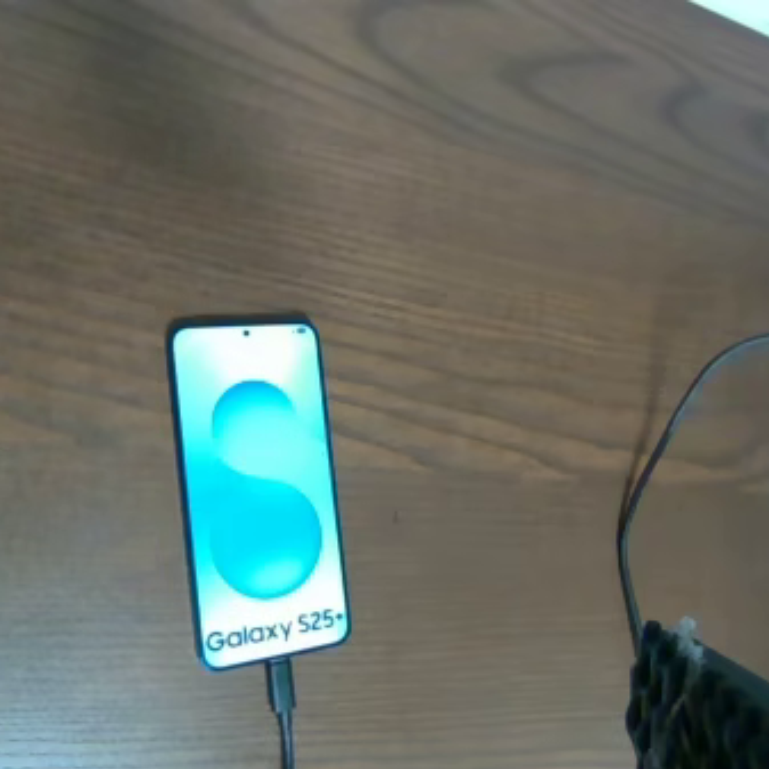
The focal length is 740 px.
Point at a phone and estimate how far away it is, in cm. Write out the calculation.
Position in the image: (247, 391)
Endpoints: (239, 319), (275, 655)
Size in the image = √((275 - 239)² + (655 - 319)²) = 338 px
Physical size ≈ 15.7 cm
Distance from the camera = focal length · physical size / size in the image = 740 · 15.7 / 338 = 34.4 cm
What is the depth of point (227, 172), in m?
0.367
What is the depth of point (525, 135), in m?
0.450
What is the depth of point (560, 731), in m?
0.413
